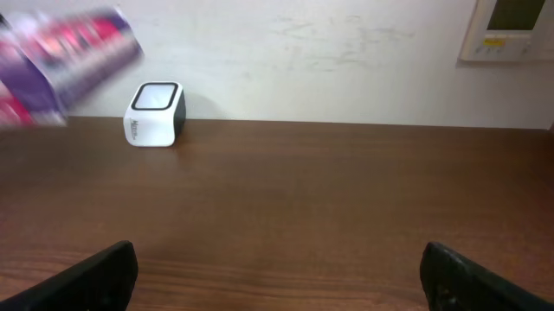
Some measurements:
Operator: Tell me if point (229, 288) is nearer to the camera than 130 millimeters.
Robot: no
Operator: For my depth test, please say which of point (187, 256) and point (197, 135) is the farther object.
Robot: point (197, 135)
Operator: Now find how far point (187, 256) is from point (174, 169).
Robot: 185 millimeters
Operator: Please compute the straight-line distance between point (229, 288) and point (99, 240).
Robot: 170 millimeters
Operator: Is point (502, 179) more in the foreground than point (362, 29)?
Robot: yes
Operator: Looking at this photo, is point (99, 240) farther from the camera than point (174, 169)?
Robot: no
